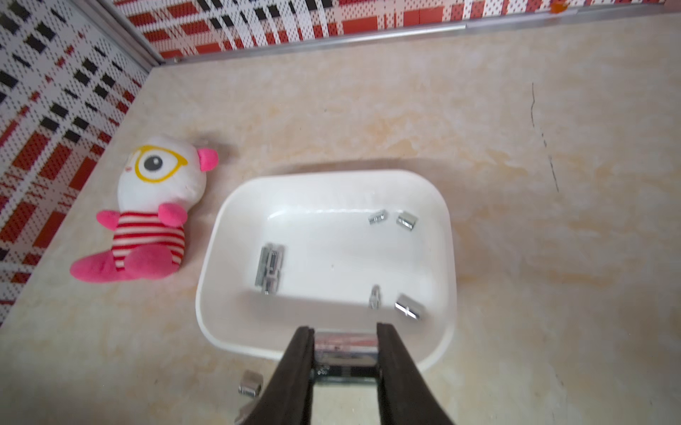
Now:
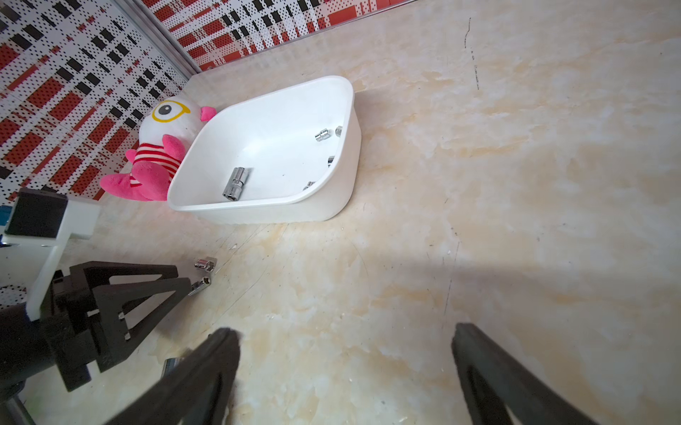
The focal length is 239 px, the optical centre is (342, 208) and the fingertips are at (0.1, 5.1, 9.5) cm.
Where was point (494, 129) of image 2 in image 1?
[584, 252]
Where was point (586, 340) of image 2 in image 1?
out of view
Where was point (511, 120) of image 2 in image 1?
[601, 244]
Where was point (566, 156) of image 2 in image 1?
[667, 304]
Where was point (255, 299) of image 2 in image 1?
out of view
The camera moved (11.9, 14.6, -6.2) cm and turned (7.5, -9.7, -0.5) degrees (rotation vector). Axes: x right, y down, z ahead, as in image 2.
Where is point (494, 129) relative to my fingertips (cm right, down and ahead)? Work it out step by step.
In image 1: (584, 252)
Lens distortion: small
With the camera's turn undone = (584, 252) rotated by (-7.5, 9.7, 0.5) degrees = (697, 303)
Shift in x = 697 - 494 = 203 px
Pixels from centre = 697 - 342 = 355 px
Depth = (focal length * move right - pixels from centre * move ahead) / shift = (239 * 11.9 - 355 * (-6.2)) / 203 = (2844.1 - (-2201)) / 203 = 5045.1 / 203 = 24.9 cm
Right of the camera ~ 15.9 cm
Down from the camera ~ -7.7 cm
Offset = (right, down, depth) - fingertips = (15.9, -7.7, 24.9) - (0.1, 5.1, 9.5) = (15.8, -12.8, 15.4) cm
Is that point where the fingertips would close? no
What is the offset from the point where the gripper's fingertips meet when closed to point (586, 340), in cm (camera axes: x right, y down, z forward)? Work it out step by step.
In image 1: out of view, so can't triangulate
Depth by eye ~ 15.1 cm
Right of the camera ~ 15.4 cm
Down from the camera ~ 7.8 cm
Offset = (right, down, depth) - fingertips = (15.4, 7.8, 15.1) - (0.1, 5.1, 9.5) = (15.3, 2.7, 5.6) cm
Is that point where the fingertips would close? no
